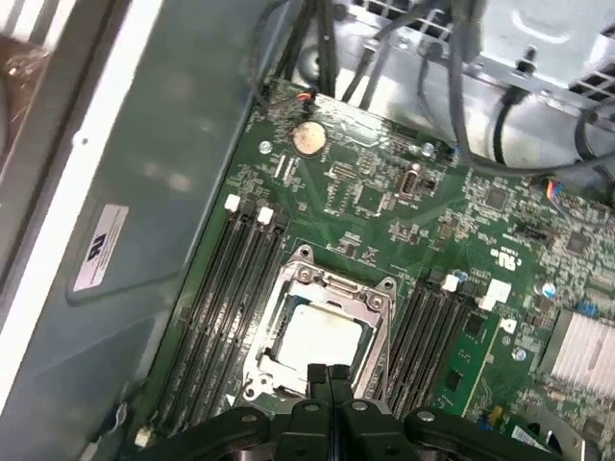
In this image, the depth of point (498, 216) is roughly 9.4 inches.
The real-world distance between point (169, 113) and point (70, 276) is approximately 2.5 inches.
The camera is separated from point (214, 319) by 9.2 inches.
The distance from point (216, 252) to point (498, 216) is 6.9 inches.
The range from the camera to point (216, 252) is 9.1 inches.
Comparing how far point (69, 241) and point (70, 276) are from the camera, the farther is point (70, 276).
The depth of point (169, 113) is 5.4 inches.
